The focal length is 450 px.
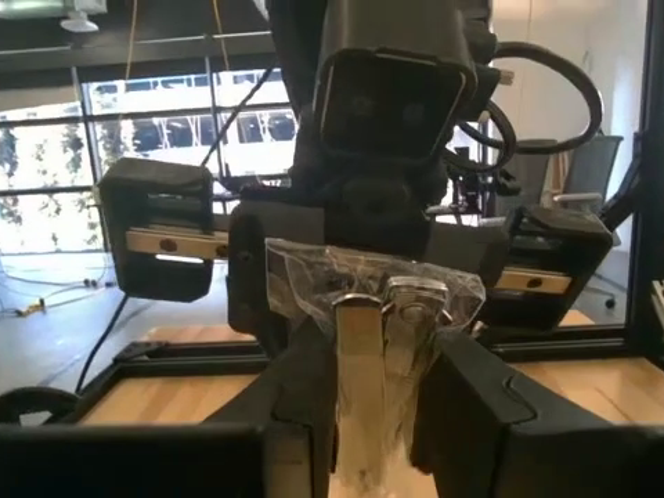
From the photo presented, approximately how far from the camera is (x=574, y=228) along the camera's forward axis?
0.160 metres

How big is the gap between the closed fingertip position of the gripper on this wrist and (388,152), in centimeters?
7.4

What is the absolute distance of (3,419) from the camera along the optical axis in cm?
51.8

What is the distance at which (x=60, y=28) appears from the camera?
4413 millimetres

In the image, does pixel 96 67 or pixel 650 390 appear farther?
pixel 96 67

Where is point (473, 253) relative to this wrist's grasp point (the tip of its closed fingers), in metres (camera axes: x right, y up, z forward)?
(0.036, 0.018, 0.042)

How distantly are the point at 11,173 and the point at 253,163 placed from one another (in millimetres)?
2497

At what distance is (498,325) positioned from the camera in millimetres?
191

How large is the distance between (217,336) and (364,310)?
2.289 feet

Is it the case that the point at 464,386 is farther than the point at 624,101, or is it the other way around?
the point at 624,101

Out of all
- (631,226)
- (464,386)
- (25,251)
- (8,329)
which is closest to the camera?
(464,386)

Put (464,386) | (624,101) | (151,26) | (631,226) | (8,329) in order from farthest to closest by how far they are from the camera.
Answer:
(151,26)
(624,101)
(8,329)
(631,226)
(464,386)

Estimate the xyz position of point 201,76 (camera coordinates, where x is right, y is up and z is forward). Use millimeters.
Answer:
(-1307, 1724, 4506)

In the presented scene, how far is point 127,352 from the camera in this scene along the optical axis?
67.5cm

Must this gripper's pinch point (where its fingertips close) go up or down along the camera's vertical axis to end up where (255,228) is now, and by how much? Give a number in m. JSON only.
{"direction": "up", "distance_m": 0.026}

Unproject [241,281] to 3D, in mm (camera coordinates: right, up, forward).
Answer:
(-31, -11, 155)

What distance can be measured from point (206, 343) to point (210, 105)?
14.102 feet

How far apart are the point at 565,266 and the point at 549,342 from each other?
0.516 m

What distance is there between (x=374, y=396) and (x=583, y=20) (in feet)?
14.815

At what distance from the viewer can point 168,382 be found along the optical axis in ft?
2.024

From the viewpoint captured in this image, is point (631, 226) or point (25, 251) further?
point (25, 251)

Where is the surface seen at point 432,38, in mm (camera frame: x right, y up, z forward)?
(31, 65, 138)

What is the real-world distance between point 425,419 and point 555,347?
59.3cm

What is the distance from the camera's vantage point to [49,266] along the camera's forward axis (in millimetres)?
4574

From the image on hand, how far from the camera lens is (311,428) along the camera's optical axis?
2.37 inches

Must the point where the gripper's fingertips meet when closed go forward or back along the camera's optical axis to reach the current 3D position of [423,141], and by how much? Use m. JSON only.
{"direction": "forward", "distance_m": 0.046}

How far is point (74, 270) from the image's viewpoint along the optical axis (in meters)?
4.513
